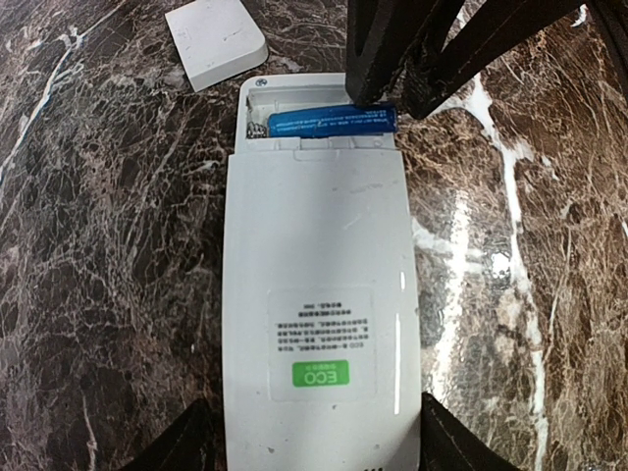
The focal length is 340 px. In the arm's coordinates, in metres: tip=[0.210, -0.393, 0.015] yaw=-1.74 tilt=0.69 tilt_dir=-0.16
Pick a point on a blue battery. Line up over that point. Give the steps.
Blue battery: pixel (343, 120)
Going straight down, the gripper lands at: (313, 415)
Offset right in the picture ~ 0.012 m
Offset up in the picture ~ 0.088 m
Picture right, in the arm's axes = (cos(yaw), sin(yaw)) = (cos(-1.74), sin(-1.74)) = (-0.168, -0.986)
Picture up, in the arm's axes = (-sin(yaw), cos(yaw)) = (0.986, -0.168)
Move = offset right * picture right + offset up * picture up = 0.012 * (-0.168, -0.986) + 0.088 * (0.986, -0.168) = (0.085, -0.027) m
Target = tip + move = (0.210, -0.393) + (0.085, -0.027) = (0.295, -0.420) m
Length of the move = sqrt(0.085**2 + (-0.027)**2) = 0.089 m
Lined up before moving (within 0.02 m)? 0.089 >= 0.02, so no
